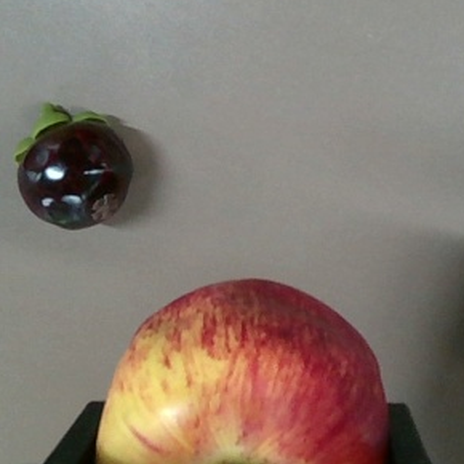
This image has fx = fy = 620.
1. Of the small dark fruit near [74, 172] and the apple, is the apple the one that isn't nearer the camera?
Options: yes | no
no
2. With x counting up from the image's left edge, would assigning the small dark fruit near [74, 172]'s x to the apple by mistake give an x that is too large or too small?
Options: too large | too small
too small
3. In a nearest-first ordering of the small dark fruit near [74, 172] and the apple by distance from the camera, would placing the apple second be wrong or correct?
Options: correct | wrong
wrong
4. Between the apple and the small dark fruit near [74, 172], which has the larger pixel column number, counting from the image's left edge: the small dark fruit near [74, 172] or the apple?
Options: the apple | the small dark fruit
the apple
